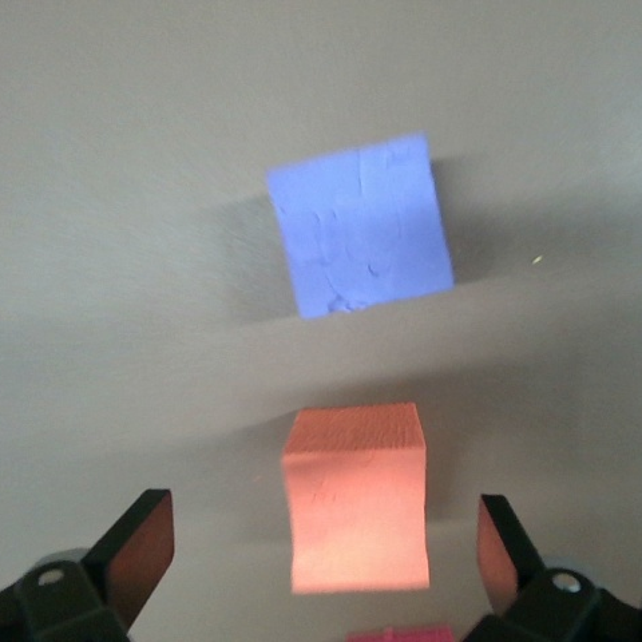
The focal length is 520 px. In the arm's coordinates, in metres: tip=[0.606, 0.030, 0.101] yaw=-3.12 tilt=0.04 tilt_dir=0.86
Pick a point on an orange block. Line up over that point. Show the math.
Orange block: at (352, 460)
Where the gripper would land: (335, 471)
Gap right in the image ~ 0.007 m
Gap up in the image ~ 0.004 m
Image right, in the arm's axes = (cos(yaw), sin(yaw)) = (cos(-3.12), sin(-3.12)) = (-1.000, -0.022)
Image up, in the arm's axes = (-sin(yaw), cos(yaw)) = (0.022, -1.000)
Move = gap right * image right + gap up * image up = 0.007 * (-1.000, -0.022) + 0.004 * (0.022, -1.000) = (-0.007, -0.004) m
Target = tip + move = (0.606, 0.030) + (-0.007, -0.004) = (0.599, 0.026) m
Distance to move = sqrt((-0.007)**2 + (-0.004)**2) = 0.008 m
Lined up to begin with (within 0.02 m)? 0.008 < 0.02, so yes
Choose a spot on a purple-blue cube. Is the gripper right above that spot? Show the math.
Purple-blue cube: at (359, 214)
Where the gripper would land: (335, 471)
Gap right in the image ~ 0.012 m
Gap up in the image ~ 0.100 m
Image right, in the arm's axes = (cos(yaw), sin(yaw)) = (cos(-3.12), sin(-3.12)) = (-1.000, -0.022)
Image up, in the arm's axes = (-sin(yaw), cos(yaw)) = (0.022, -1.000)
Move = gap right * image right + gap up * image up = 0.012 * (-1.000, -0.022) + 0.100 * (0.022, -1.000) = (-0.010, -0.100) m
Target = tip + move = (0.606, 0.030) + (-0.010, -0.100) = (0.596, -0.070) m
Distance to move = sqrt((-0.010)**2 + (-0.100)**2) = 0.100 m
Lined up (within 0.02 m)? 0.100 >= 0.02, so no
